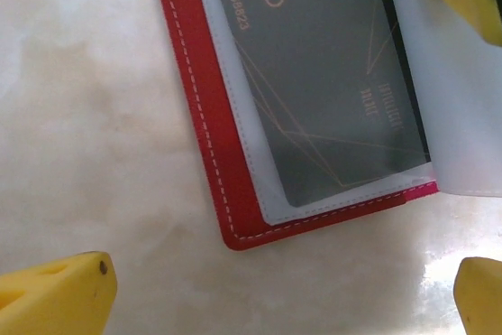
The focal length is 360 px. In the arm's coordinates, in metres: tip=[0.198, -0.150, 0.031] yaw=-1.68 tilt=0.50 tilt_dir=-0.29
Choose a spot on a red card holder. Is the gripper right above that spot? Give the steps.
Red card holder: pixel (245, 230)
Going straight down, the gripper lands at: (278, 251)
Gap right in the picture ≈ -0.011 m
Gap up in the picture ≈ 0.007 m
Picture right, in the arm's axes = (cos(yaw), sin(yaw)) = (cos(-1.68), sin(-1.68)) = (-0.109, -0.994)
Picture up, in the arm's axes = (-sin(yaw), cos(yaw)) = (0.994, -0.109)
Move = gap right · picture right + gap up · picture up = -0.011 · (-0.109, -0.994) + 0.007 · (0.994, -0.109) = (0.008, 0.010) m
Target = tip + move = (0.198, -0.150) + (0.008, 0.010) = (0.206, -0.140) m
Length of the move = √(0.008² + 0.010²) = 0.013 m
Lined up (within 0.02 m)? 0.013 < 0.02, so yes
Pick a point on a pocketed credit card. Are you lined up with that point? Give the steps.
Pocketed credit card: pixel (315, 35)
Going straight down, the gripper lands at: (278, 251)
Gap right in the picture ≈ 0.011 m
Gap up in the picture ≈ 0.070 m
Picture right, in the arm's axes = (cos(yaw), sin(yaw)) = (cos(-1.68), sin(-1.68)) = (-0.109, -0.994)
Picture up, in the arm's axes = (-sin(yaw), cos(yaw)) = (0.994, -0.109)
Move = gap right · picture right + gap up · picture up = 0.011 · (-0.109, -0.994) + 0.070 · (0.994, -0.109) = (0.068, -0.019) m
Target = tip + move = (0.198, -0.150) + (0.068, -0.019) = (0.266, -0.169) m
Length of the move = √(0.068² + (-0.019)²) = 0.071 m
Lined up (within 0.02 m)? 0.071 ≥ 0.02, so no
